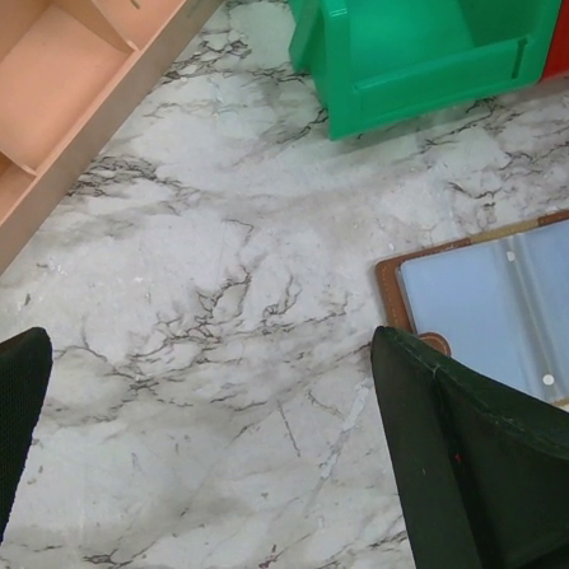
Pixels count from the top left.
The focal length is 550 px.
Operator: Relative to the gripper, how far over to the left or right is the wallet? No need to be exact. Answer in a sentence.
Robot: I'd say 17 cm right.
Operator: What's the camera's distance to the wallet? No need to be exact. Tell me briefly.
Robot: 31 cm from the camera.
